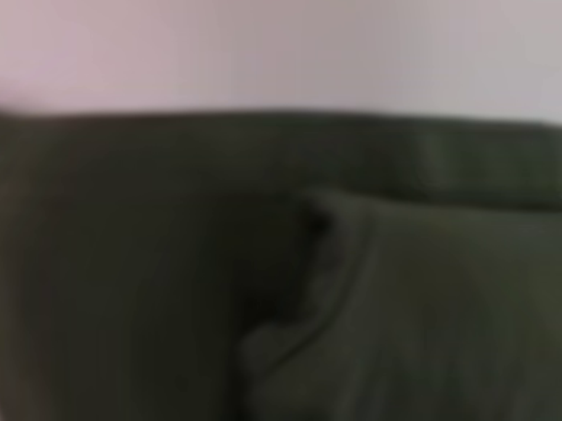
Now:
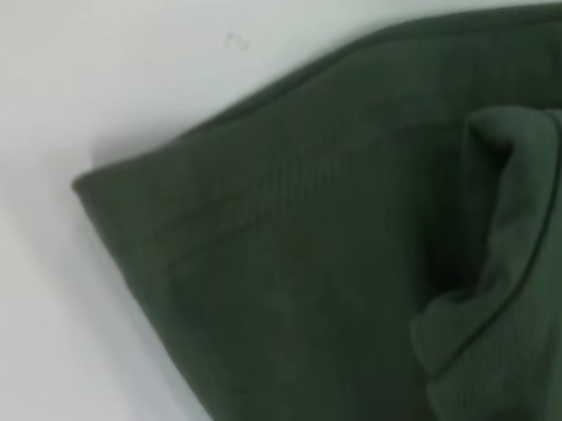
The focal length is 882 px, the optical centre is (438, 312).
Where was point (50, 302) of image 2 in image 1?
out of view
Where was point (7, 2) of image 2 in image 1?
out of view
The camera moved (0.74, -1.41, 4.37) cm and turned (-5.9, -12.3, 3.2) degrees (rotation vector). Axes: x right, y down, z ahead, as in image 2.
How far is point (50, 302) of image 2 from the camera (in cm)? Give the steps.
Match in image 1: out of view, so can't triangulate
Depth ~ 16.0 cm
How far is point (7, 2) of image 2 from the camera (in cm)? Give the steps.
Match in image 1: out of view, so can't triangulate
Depth ~ 16.1 cm
